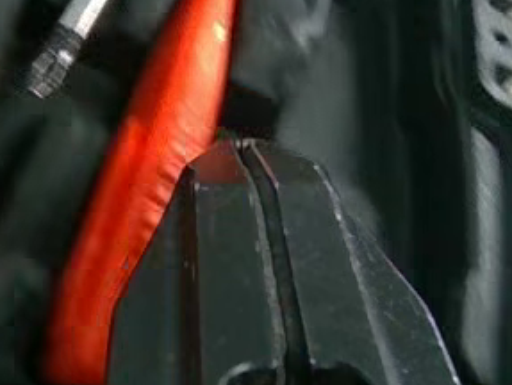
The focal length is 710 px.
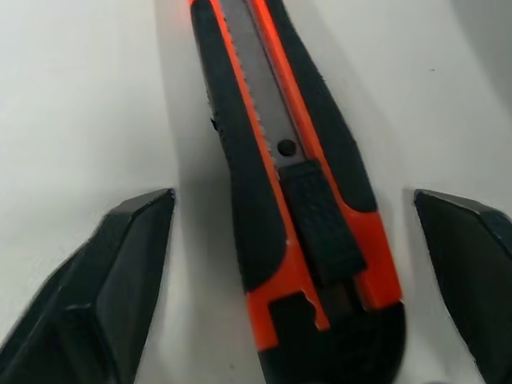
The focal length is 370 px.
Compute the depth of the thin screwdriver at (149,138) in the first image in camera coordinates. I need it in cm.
Measured from the camera, the thin screwdriver at (149,138) in the first image is 11.6 centimetres away.
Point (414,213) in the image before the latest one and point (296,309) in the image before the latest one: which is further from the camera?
Of point (414,213) in the image before the latest one and point (296,309) in the image before the latest one, the more distant from the viewpoint is point (414,213) in the image before the latest one.
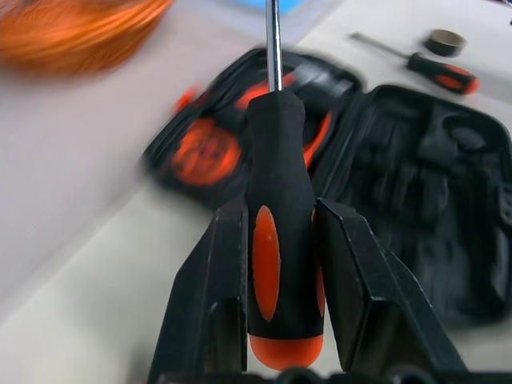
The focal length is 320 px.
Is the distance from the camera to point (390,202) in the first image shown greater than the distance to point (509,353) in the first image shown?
yes
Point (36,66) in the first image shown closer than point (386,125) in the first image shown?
yes
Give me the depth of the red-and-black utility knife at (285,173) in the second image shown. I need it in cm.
Seen from the camera, the red-and-black utility knife at (285,173) in the second image shown lies at a depth of 8.9 centimetres.
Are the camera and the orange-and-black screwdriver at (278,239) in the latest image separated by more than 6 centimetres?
yes
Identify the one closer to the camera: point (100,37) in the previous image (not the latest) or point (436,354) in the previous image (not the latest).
Weighing point (100,37) in the previous image (not the latest) against point (436,354) in the previous image (not the latest) for camera distance, the nearer is point (436,354) in the previous image (not the latest).
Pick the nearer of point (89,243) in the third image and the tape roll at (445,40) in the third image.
For point (89,243) in the third image versus the tape roll at (445,40) in the third image, closer to the camera is point (89,243) in the third image.
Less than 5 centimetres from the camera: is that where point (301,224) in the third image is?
no
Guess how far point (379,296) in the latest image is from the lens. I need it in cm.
Point (379,296) in the latest image sits 5.8 centimetres from the camera.
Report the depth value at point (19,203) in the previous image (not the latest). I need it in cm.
Along the camera's viewing axis, point (19,203) in the previous image (not the latest) is 9.9 centimetres out.
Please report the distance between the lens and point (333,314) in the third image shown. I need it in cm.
The estimated depth of point (333,314) in the third image shown from the camera is 7.5 centimetres.
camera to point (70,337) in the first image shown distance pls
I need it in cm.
The camera sees point (70,337) in the first image shown at a depth of 9.6 centimetres.
